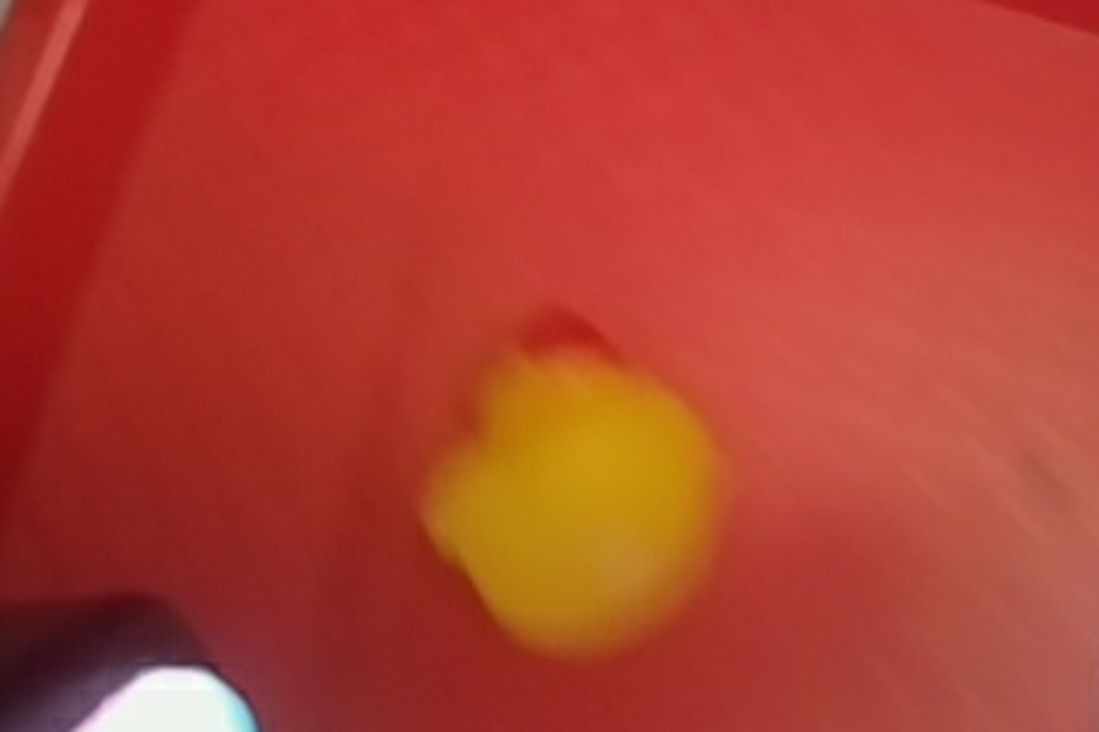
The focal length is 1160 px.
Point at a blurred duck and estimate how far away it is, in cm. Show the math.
Pixel: (568, 495)
Endpoints: (490, 615), (663, 381)
Size in pixels = sqrt((663 - 490)^2 + (615 - 381)^2) = 291 px
Actual size: about 3.4 cm
Distance from the camera = focal length * actual size / size in pixels = 1160 * 3.4 / 291 = 13.6 cm
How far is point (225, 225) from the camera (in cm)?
16.0
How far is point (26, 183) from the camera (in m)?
0.149
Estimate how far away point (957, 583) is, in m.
0.151
